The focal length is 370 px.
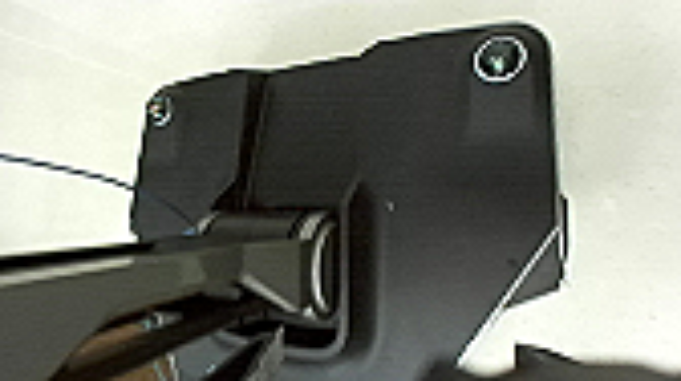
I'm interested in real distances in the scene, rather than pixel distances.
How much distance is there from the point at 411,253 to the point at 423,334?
0.089 meters

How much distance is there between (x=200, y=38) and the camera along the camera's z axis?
3.150ft

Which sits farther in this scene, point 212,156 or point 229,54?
point 229,54

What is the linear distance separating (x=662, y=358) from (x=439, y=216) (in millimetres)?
451

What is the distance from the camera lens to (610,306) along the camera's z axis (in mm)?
578

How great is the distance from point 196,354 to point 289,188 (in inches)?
10.73

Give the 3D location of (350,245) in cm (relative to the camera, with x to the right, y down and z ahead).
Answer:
(1.3, 6.5, 42.7)

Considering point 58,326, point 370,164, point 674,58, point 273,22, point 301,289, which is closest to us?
point 58,326

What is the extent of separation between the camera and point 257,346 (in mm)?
139

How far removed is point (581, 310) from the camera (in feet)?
1.941

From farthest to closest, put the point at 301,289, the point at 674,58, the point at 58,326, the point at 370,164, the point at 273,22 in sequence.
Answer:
the point at 273,22, the point at 674,58, the point at 370,164, the point at 301,289, the point at 58,326

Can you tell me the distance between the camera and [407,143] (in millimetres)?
444

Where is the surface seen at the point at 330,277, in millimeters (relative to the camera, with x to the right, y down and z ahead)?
(-10, 97, 403)

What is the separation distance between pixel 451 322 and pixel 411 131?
223 mm

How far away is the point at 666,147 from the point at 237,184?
66.5 cm

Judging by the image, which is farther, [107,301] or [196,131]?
[196,131]

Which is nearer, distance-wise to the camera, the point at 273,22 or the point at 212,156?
the point at 212,156

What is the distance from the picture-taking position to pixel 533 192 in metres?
0.389

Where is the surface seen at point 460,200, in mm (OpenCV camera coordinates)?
(136, 12, 414)

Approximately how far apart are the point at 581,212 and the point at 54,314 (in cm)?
68.7

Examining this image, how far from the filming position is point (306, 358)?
1.410 ft

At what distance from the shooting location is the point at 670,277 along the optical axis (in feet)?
1.813

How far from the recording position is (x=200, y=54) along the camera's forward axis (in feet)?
3.141
